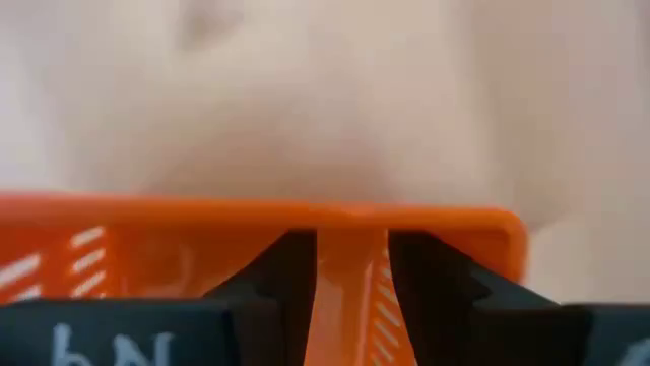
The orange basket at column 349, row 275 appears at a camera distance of 0.128 metres.
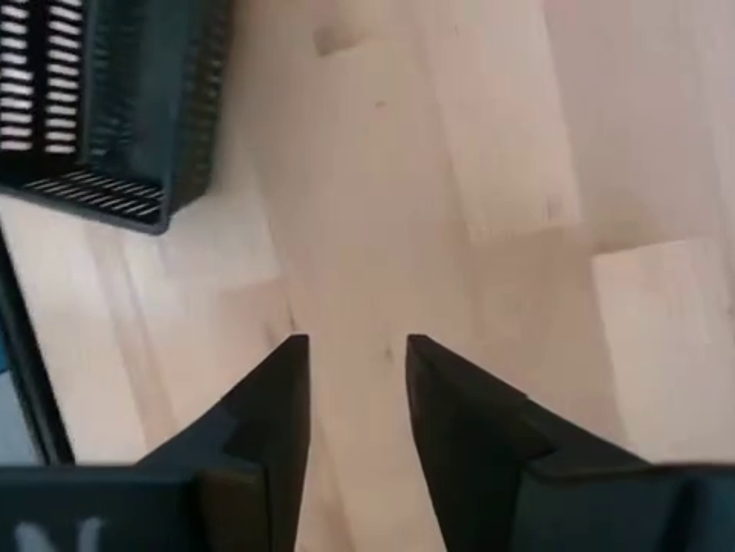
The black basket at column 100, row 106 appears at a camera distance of 0.264 metres.
